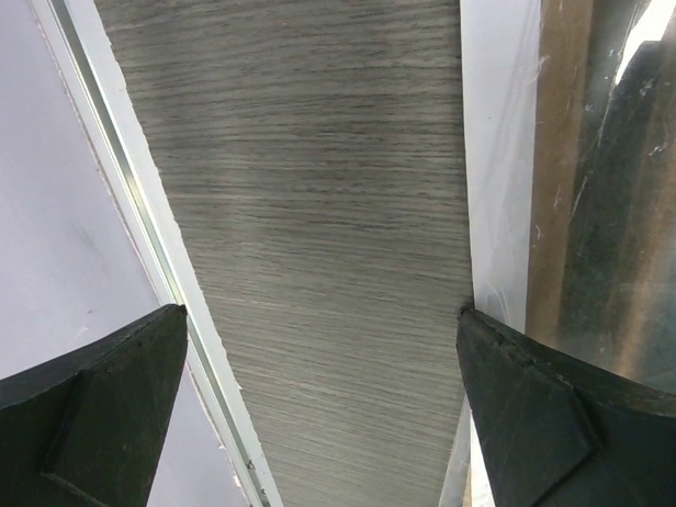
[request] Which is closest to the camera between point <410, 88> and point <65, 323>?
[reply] Point <410, 88>.
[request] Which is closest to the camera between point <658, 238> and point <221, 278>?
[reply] Point <658, 238>.
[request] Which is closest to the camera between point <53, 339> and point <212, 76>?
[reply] Point <212, 76>.
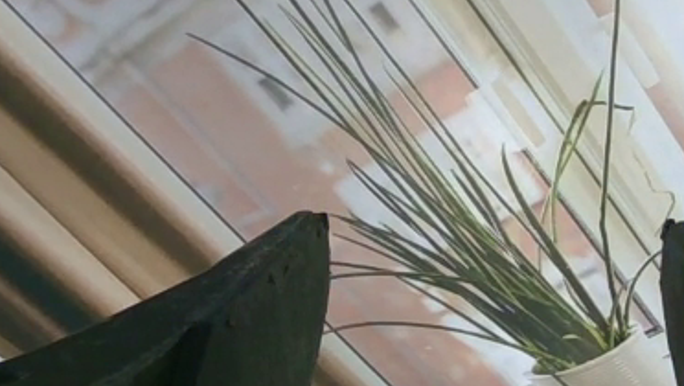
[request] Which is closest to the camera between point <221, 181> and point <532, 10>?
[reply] Point <532, 10>.
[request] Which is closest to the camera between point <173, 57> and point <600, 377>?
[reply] Point <173, 57>.
